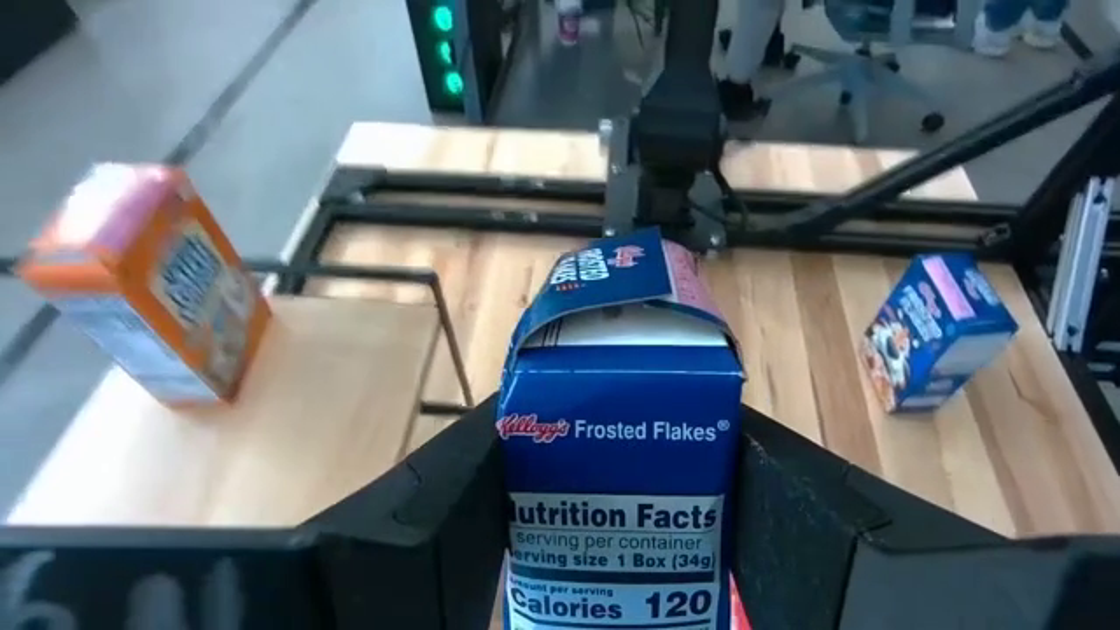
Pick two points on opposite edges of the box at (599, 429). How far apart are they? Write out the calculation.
Real span ≈ 3.6 cm
Endpoints: (497, 430), (739, 428)
Span in pixels = √((739 − 497)² + (430 − 428)²) = 242 px
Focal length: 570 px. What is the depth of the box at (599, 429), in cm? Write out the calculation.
Depth = focal length × real span ÷ span in pixels = 570 × 3.6 ÷ 242 = 8.5 cm
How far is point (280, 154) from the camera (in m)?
2.114
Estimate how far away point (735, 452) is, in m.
0.085
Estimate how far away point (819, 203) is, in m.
0.570
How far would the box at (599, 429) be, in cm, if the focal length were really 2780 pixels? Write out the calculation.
Depth = focal length × real span ÷ span in pixels = 2780 × 3.6 ÷ 242 = 41.4 cm
